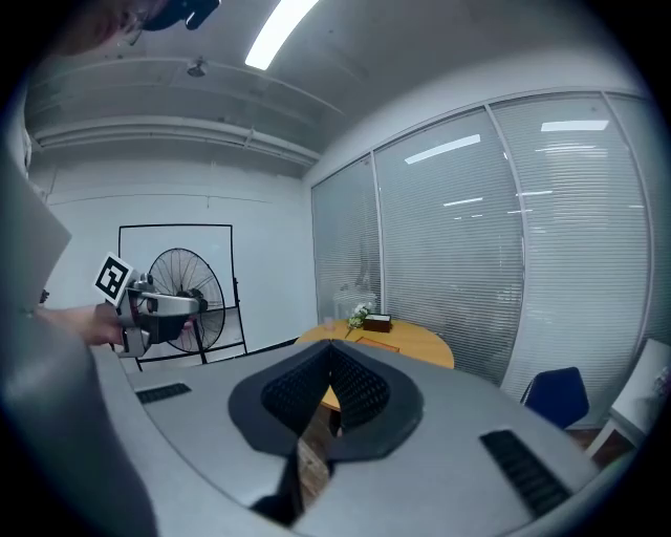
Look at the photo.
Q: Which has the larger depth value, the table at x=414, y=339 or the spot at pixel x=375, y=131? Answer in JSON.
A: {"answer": "spot at pixel x=375, y=131"}
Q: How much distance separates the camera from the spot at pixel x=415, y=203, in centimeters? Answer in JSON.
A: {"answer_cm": 131.0}
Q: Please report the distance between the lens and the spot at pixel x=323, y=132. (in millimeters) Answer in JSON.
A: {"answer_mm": 2229}
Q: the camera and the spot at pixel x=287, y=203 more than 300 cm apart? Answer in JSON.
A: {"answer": false}
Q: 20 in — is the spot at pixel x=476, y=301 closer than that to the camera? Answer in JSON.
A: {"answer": false}
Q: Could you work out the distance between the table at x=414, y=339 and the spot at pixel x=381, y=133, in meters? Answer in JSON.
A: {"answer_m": 2.110}
